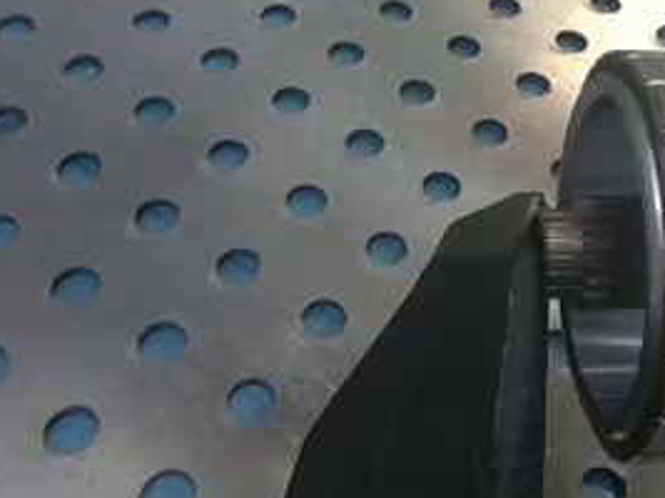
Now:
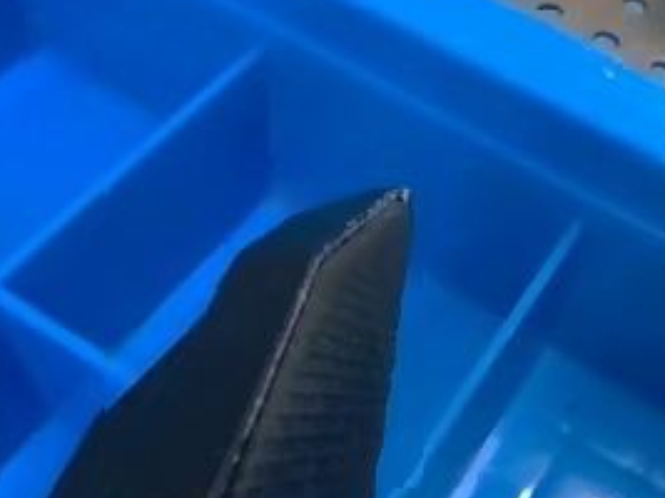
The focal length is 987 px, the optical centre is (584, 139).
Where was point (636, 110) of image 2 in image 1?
out of view
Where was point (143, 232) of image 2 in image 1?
out of view
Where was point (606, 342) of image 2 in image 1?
out of view
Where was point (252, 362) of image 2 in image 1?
on the gripper
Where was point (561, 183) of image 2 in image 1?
out of view
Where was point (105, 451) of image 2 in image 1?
on the gripper
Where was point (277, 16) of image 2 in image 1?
out of view
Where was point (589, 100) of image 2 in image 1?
out of view
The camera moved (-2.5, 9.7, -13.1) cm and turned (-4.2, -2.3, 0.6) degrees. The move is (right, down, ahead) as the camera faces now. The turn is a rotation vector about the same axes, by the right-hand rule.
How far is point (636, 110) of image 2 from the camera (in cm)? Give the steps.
Same point in image 1: out of view, so can't triangulate
Depth by eye ~ 13.5 cm
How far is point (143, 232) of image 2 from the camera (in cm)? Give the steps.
Same point in image 1: out of view, so can't triangulate
Depth by eye ~ 14.2 cm
